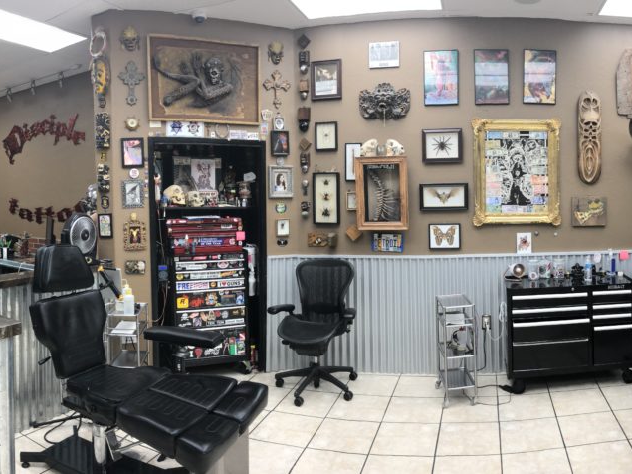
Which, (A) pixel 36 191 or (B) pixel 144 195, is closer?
(B) pixel 144 195

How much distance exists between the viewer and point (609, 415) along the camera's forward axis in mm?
3802

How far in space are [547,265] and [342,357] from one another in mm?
1958

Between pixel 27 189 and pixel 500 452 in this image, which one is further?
pixel 27 189

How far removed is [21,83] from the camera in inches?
245

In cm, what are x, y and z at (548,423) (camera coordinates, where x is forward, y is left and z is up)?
(369, -159, -128)

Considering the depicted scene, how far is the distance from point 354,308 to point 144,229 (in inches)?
76.8

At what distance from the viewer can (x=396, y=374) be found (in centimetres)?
472

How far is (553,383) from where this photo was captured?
442cm

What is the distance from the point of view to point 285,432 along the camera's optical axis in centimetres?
357

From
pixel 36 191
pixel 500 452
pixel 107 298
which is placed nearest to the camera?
pixel 500 452

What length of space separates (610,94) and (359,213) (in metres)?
2.48

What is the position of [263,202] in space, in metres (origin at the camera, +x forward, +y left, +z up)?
(4.66, 0.48, 0.31)

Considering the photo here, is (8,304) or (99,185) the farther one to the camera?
(99,185)

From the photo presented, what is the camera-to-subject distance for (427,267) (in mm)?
4701

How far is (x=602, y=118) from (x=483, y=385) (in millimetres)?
2576

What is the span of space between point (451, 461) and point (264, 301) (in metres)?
2.15

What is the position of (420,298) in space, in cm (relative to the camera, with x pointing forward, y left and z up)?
(472, -92, -55)

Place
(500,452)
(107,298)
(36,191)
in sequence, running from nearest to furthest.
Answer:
1. (500,452)
2. (107,298)
3. (36,191)

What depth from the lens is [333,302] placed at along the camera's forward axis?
14.7ft

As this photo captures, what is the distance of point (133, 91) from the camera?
422cm

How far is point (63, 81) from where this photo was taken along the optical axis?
19.4 feet

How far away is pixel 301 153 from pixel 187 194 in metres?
1.08
